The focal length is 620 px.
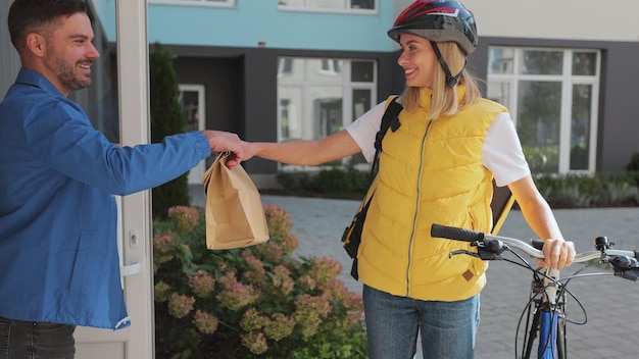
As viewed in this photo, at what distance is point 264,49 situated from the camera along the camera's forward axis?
16.2m

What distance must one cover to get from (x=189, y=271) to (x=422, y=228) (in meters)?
1.95

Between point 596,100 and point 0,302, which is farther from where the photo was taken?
point 596,100

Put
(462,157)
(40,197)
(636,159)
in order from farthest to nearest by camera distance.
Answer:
(636,159) > (462,157) > (40,197)

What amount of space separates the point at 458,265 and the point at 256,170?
570 inches

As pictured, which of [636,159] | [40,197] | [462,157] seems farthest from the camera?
[636,159]

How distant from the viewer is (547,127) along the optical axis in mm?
17109

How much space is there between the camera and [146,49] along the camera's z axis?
2600 millimetres

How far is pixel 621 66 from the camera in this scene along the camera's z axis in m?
16.5

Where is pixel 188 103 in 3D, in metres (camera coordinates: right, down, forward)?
(-3.72, -2.16, 17.61)

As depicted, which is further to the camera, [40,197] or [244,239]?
[244,239]

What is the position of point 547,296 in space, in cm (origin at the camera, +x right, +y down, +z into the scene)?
(73, 38, 200)

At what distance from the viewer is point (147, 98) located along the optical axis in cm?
261

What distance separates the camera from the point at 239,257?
3.91m

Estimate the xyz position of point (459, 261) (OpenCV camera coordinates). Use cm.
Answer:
(51, 30, 224)

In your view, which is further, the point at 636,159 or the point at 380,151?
the point at 636,159

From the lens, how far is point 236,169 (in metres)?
2.49

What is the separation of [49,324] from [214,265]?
79.4 inches

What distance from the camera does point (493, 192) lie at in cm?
235

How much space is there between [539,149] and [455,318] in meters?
15.8

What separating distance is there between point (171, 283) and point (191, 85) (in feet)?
46.4

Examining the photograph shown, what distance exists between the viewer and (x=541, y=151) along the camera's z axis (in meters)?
17.0

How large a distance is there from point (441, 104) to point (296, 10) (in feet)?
48.6
